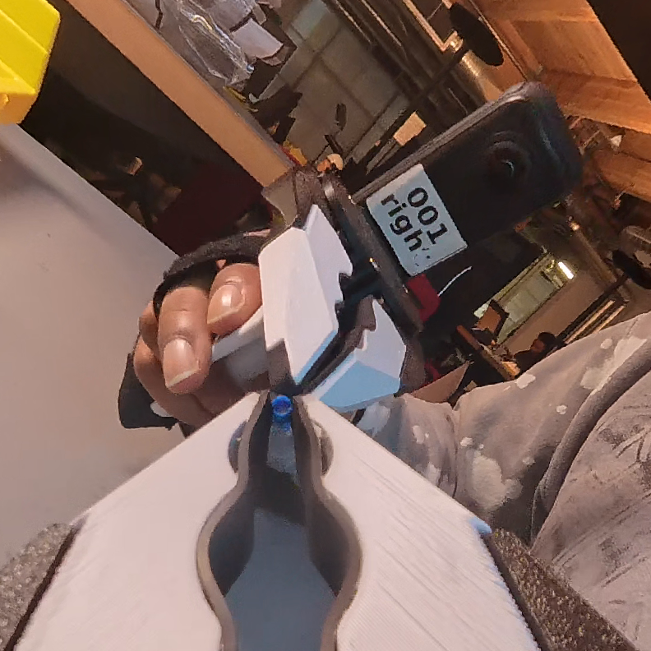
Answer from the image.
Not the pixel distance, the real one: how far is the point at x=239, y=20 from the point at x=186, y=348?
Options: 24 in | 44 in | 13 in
24 in
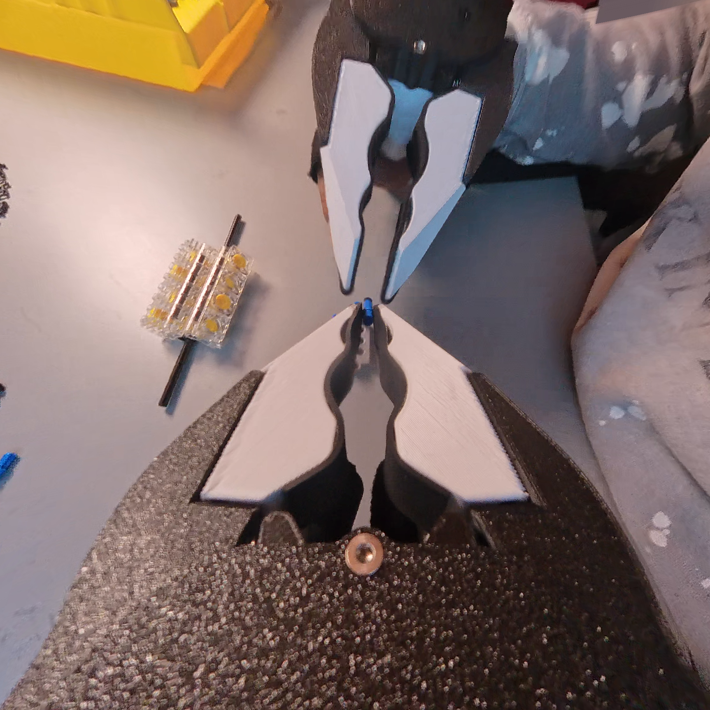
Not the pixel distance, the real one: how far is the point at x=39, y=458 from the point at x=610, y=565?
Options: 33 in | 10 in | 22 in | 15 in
10 in
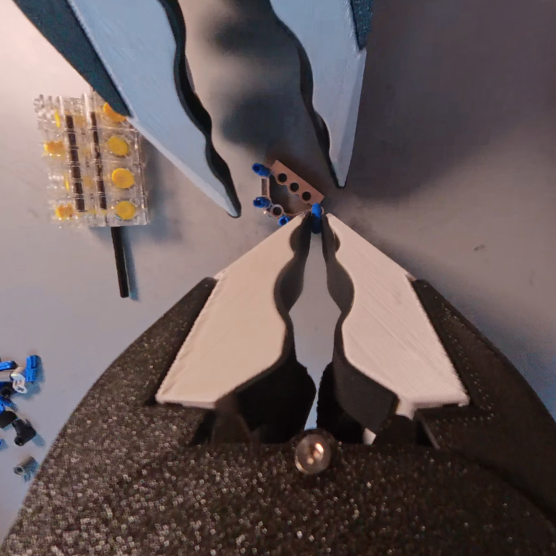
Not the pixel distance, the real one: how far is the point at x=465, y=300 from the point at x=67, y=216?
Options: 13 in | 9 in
9 in
